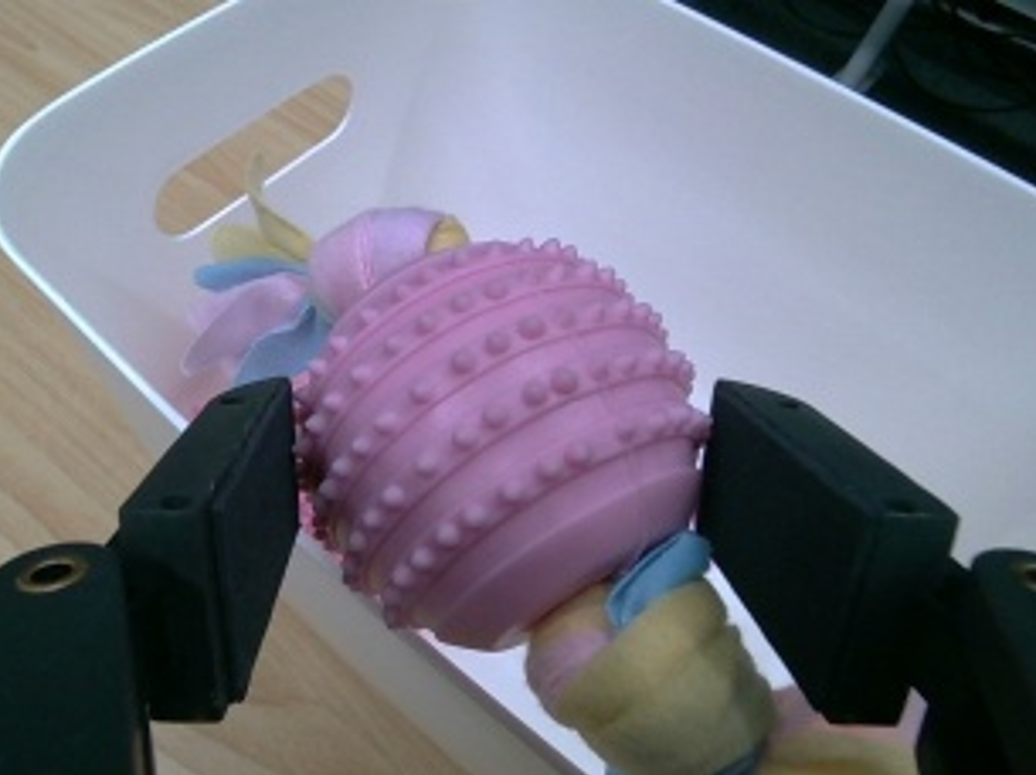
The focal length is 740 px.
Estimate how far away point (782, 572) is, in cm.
8.1
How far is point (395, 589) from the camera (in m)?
0.088
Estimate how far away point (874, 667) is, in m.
0.072
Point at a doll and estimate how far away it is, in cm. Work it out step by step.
Location: (504, 429)
Edge pixels: (419, 627), (700, 413)
Size in pixels = sqrt((700 - 419)^2 + (627 - 413)^2) = 353 px
True size: about 4.4 cm
Depth = focal length * true size / size in pixels = 740 * 4.4 / 353 = 9.2 cm
